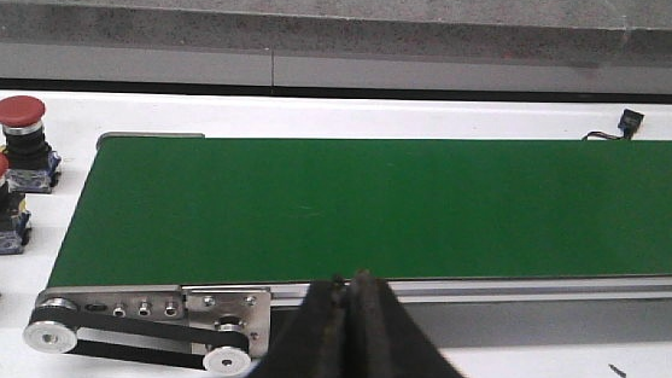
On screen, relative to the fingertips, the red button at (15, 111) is higher.
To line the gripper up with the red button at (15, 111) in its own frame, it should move 250 mm to the left and 37 mm down.
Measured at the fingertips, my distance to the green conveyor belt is 310 mm.
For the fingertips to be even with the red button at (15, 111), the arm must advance 357 mm.
